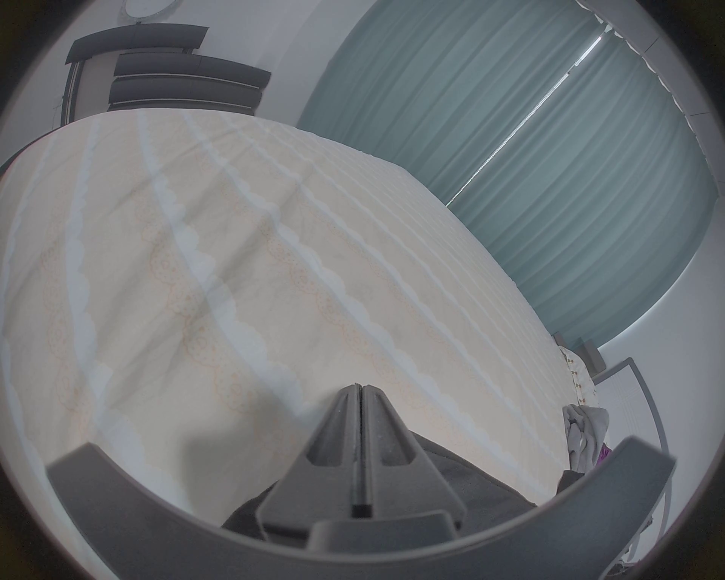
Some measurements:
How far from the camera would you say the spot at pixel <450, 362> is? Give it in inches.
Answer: 6.9 in
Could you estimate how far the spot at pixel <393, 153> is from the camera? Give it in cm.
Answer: 123.1 cm
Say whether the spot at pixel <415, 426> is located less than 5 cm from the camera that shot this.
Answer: No
